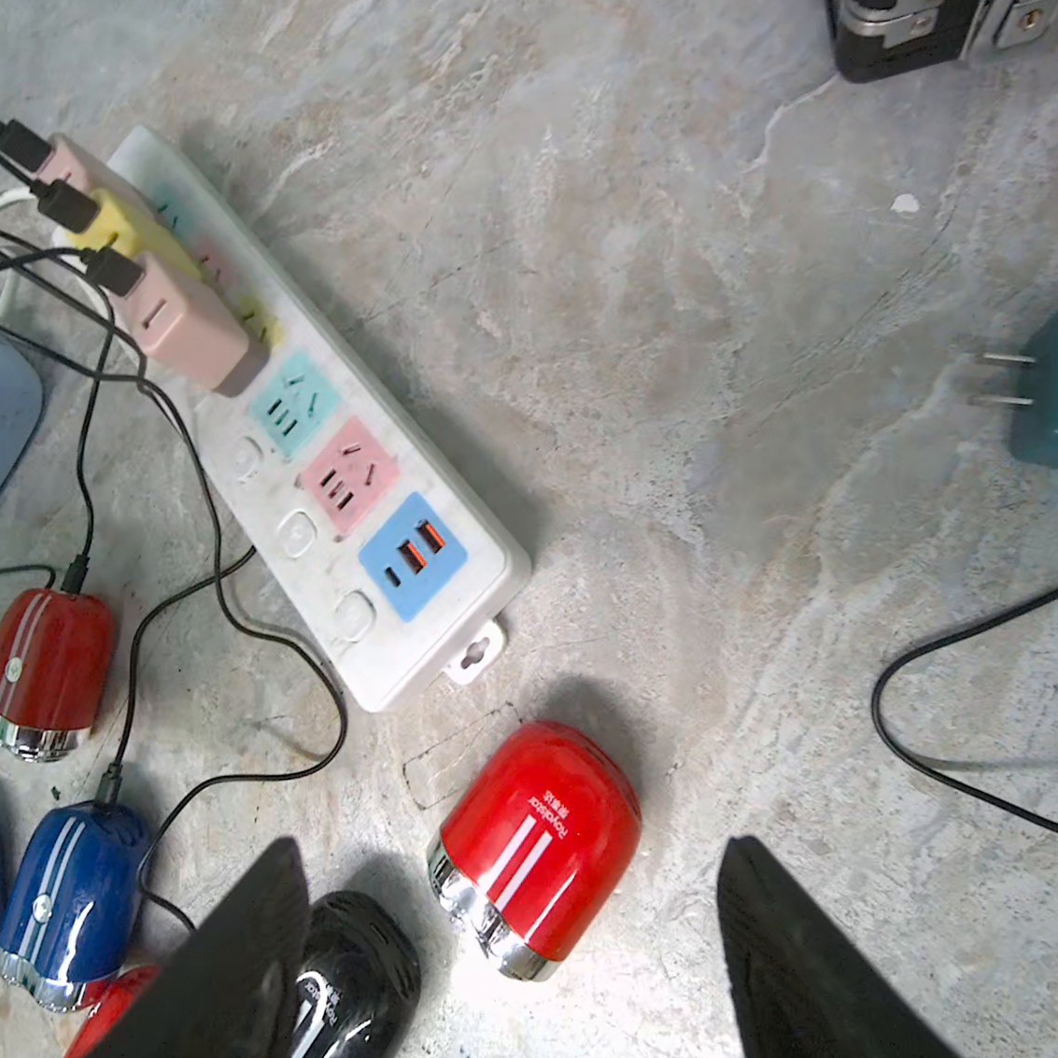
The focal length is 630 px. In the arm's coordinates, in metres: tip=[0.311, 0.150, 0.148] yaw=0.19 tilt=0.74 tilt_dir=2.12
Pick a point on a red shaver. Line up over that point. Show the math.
Red shaver: at (530, 852)
Spot straight below the gripper: (623, 753)
Error right in the picture ~ -0.027 m
Error up in the picture ~ -0.026 m
Picture right, in the arm's axes = (cos(yaw), sin(yaw)) = (cos(0.19), sin(0.19)) = (0.982, 0.189)
Picture up, in the arm's axes = (-sin(yaw), cos(yaw)) = (-0.189, 0.982)
Move = error right * picture right + error up * picture up = -0.027 * (0.982, 0.189) + (-0.026) * (-0.189, 0.982) = (-0.022, -0.031) m
New position = tip + move = (0.311, 0.150) + (-0.022, -0.031) = (0.289, 0.119) m
Length of the move = sqrt((-0.022)**2 + (-0.031)**2) = 0.038 m
Already lined up (within 0.02 m)? 0.038 >= 0.02, so no
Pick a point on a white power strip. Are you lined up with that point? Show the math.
White power strip: at (394, 559)
Spot straight below the gripper: (623, 753)
Error right in the picture ~ -0.079 m
Error up in the picture ~ 0.065 m
Picture right, in the arm's axes = (cos(yaw), sin(yaw)) = (cos(0.19), sin(0.19)) = (0.982, 0.189)
Picture up, in the arm's axes = (-sin(yaw), cos(yaw)) = (-0.189, 0.982)
Move = error right * picture right + error up * picture up = -0.079 * (0.982, 0.189) + 0.065 * (-0.189, 0.982) = (-0.090, 0.049) m
New position = tip + move = (0.311, 0.150) + (-0.090, 0.049) = (0.221, 0.199) m
Length of the move = sqrt((-0.090)**2 + 0.049**2) = 0.102 m
Lined up (within 0.02 m)? 0.102 >= 0.02, so no
